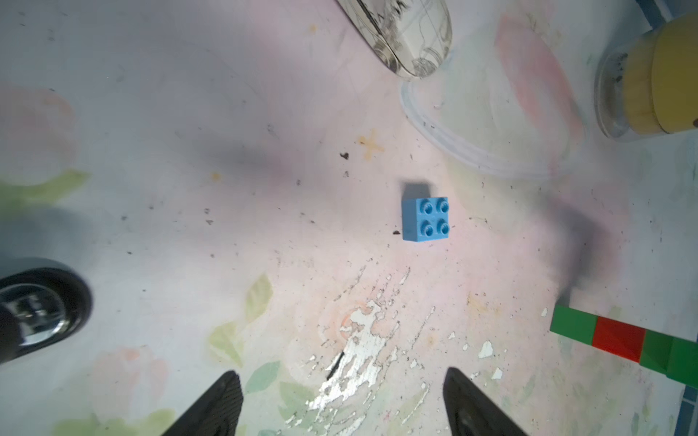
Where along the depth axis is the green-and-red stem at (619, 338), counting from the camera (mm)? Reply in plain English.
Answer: The range from the camera to the green-and-red stem at (619, 338) is 243 millimetres.
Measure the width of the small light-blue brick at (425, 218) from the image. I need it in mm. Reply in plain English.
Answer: The small light-blue brick at (425, 218) is roughly 38 millimetres across.
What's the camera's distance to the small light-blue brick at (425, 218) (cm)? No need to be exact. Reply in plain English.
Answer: The estimated depth of the small light-blue brick at (425, 218) from the camera is 20 centimetres.
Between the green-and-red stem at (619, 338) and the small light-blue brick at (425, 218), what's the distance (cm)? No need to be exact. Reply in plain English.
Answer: From the green-and-red stem at (619, 338) to the small light-blue brick at (425, 218) it is 24 centimetres.
